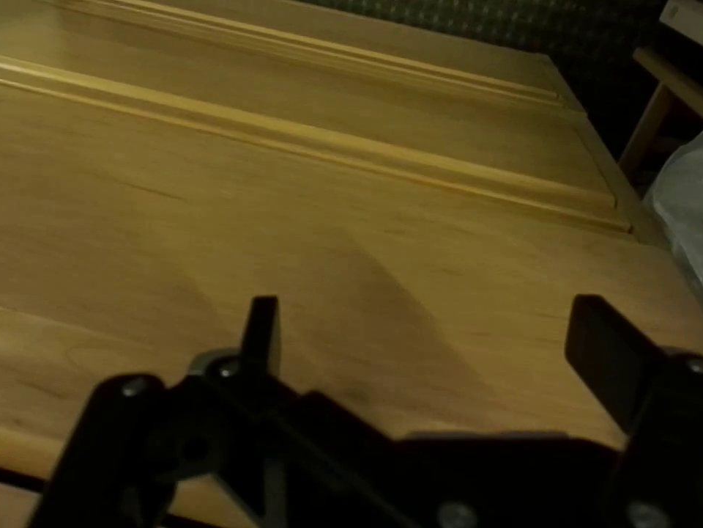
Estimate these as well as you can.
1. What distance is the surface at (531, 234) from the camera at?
33.7 cm
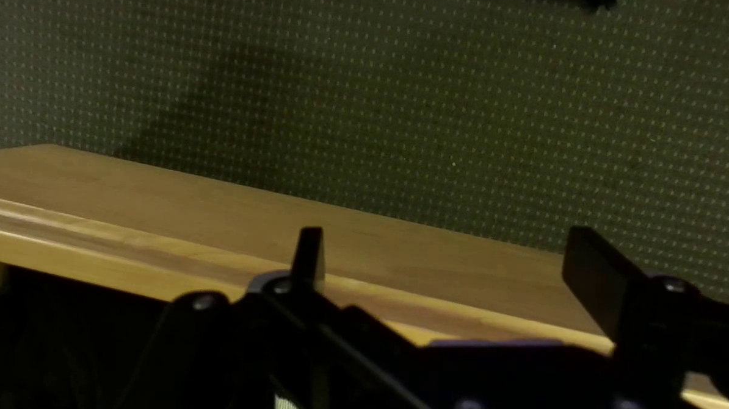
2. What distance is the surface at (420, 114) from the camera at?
93.0 cm
